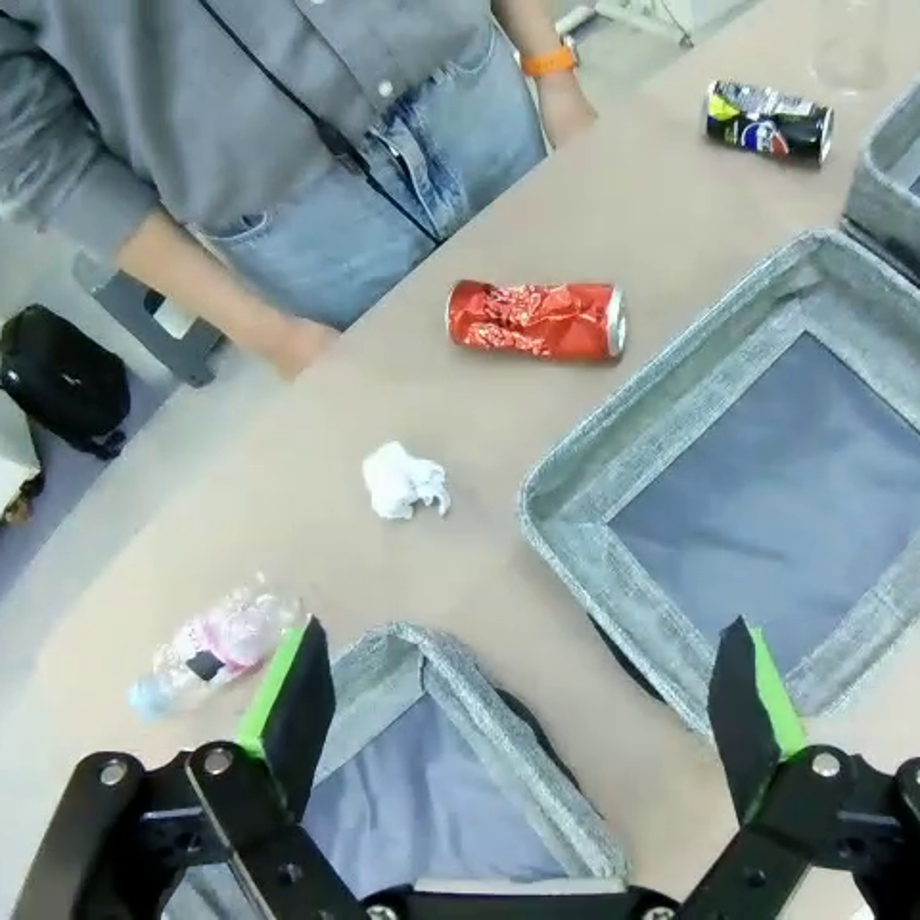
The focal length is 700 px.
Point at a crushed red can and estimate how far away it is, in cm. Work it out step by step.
Position in the image: (545, 321)
Edge pixels: (447, 318), (625, 322)
Apparent size = sqrt((625 - 447)^2 + (322 - 318)^2) = 178 px
True size: about 13.0 cm
Distance from the camera = focal length * true size / apparent size = 700 * 13.0 / 178 = 51.1 cm
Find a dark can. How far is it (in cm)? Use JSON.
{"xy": [758, 119], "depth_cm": 50.2}
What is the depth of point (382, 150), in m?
0.550
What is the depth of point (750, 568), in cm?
42.9
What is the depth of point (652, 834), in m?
0.395
